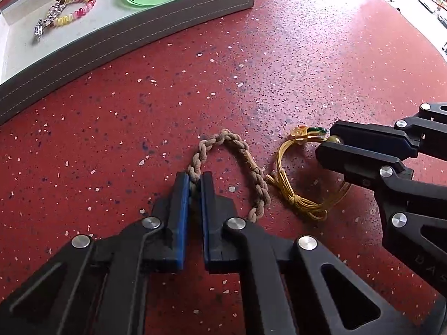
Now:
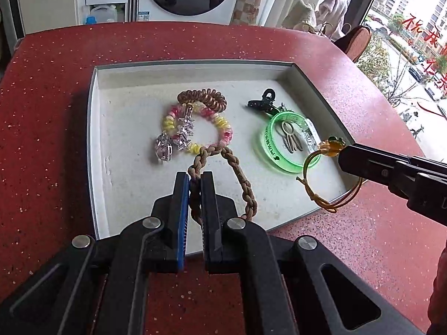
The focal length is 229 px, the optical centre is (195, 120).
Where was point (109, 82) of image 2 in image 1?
[14, 17]
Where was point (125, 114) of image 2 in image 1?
[23, 28]
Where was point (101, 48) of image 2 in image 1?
hidden
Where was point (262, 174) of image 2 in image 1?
[120, 16]
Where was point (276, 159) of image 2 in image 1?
[133, 0]
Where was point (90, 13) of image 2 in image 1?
hidden
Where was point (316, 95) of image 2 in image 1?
out of view
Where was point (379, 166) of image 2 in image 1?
on the gripper
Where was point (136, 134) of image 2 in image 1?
[27, 35]
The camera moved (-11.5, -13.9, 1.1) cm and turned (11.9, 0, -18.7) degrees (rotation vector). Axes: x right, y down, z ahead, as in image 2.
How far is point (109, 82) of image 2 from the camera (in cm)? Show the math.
In image 1: (14, 17)
Lens distortion: too large to triangulate
Depth by eye ≈ 26.1 cm
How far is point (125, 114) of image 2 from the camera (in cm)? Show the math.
In image 1: (23, 28)
Lens distortion: too large to triangulate
Depth by eye ≈ 24.6 cm
